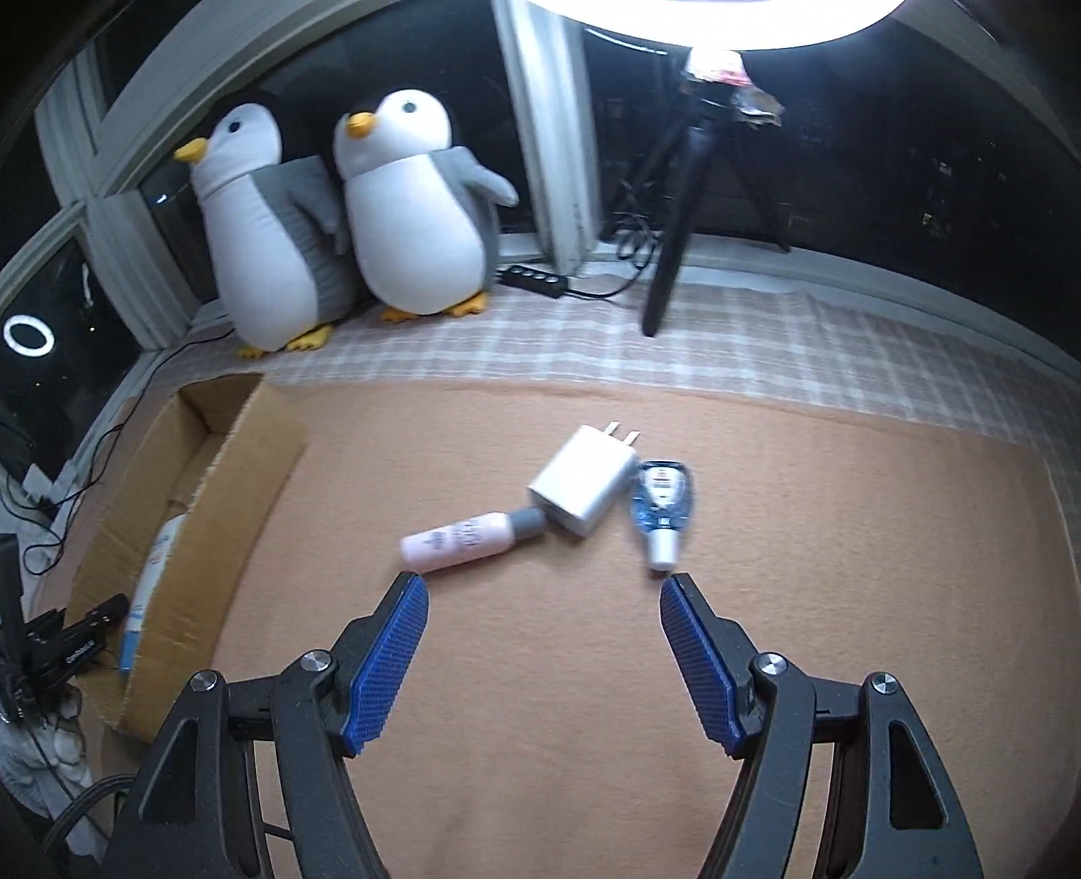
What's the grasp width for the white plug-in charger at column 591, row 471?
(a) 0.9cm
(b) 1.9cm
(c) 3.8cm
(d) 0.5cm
(c) 3.8cm
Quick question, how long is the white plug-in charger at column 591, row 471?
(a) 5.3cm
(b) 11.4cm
(a) 5.3cm
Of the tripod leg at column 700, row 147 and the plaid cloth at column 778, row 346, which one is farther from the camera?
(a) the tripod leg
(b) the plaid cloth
(b) the plaid cloth
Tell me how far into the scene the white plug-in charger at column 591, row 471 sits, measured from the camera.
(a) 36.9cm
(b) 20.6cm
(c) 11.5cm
(b) 20.6cm
